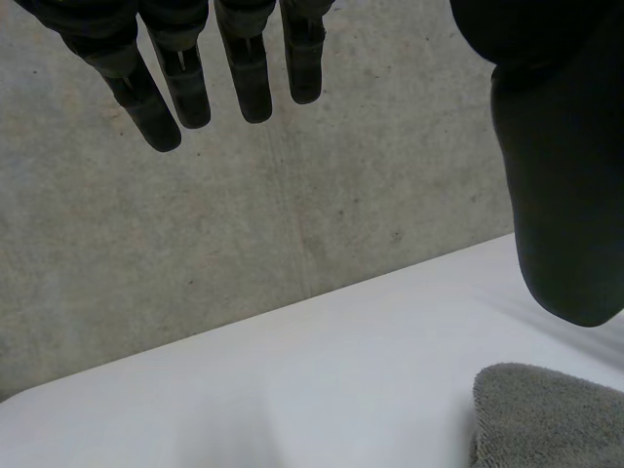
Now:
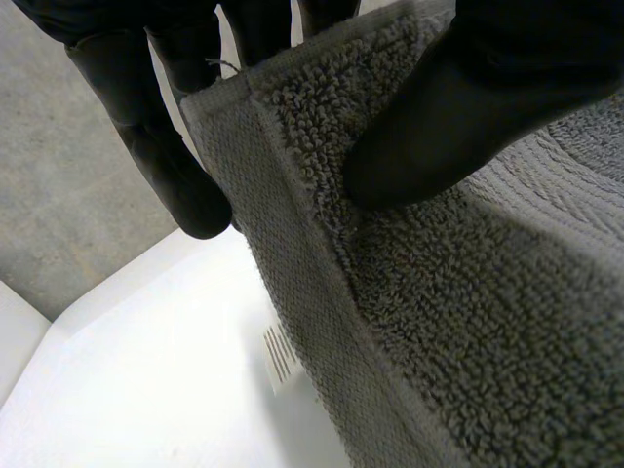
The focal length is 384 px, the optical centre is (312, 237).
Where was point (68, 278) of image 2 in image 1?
[25, 370]
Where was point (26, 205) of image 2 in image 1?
[20, 302]
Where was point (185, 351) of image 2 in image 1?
out of view
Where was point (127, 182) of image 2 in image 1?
[111, 306]
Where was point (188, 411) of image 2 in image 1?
out of view
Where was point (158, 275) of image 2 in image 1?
[102, 411]
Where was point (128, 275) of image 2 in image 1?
[77, 390]
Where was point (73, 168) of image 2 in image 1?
[73, 284]
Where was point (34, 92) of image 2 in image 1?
[70, 224]
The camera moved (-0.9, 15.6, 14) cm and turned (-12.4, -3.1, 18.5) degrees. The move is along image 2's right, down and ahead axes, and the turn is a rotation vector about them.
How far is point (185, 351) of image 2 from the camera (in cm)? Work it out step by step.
Same point in image 1: out of view, so can't triangulate
Estimated depth ≈ 27.7 cm
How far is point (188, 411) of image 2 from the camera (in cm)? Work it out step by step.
Same point in image 1: out of view, so can't triangulate
Estimated depth ≈ 21.8 cm
